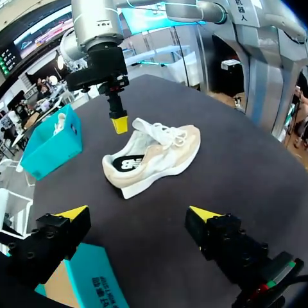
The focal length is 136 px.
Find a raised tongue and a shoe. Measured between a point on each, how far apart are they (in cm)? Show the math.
Raised tongue: pixel (141, 125), depth ≈ 28.5 cm
Shoe: pixel (153, 157), depth ≈ 29.7 cm
Offset in the image plane ≈ 7.3 cm
Depth offset = 29.7 - 28.5 = 1.2 cm
Distance = √(offset in the image plane² + depth offset²) = √(7.3² + 1.2²) = 7.4 cm
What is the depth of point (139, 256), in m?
0.245
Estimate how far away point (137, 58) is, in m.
1.872
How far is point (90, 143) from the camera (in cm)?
58.0
